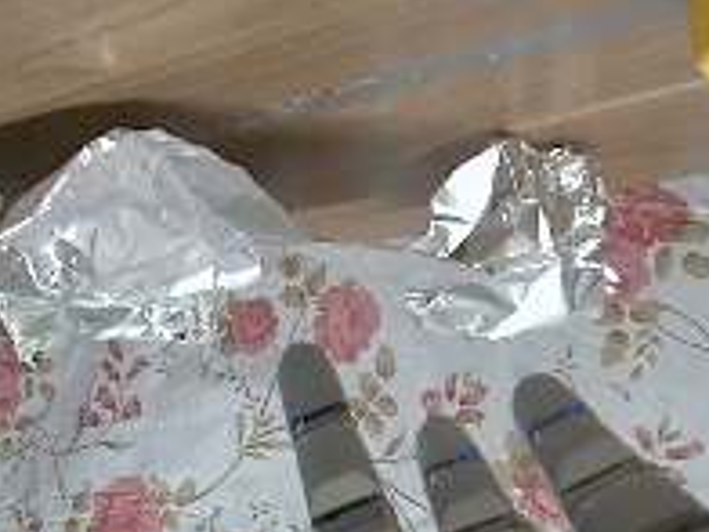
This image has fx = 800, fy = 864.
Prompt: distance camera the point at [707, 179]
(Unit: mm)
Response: about 646 millimetres

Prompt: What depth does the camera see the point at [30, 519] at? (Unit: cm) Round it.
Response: about 75 centimetres

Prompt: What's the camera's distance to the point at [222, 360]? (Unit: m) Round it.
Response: about 0.72 metres

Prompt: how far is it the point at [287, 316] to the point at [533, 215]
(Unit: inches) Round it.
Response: about 11 inches

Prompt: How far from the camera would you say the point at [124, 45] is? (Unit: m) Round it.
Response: about 0.36 metres

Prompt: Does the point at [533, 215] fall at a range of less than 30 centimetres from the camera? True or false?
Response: false

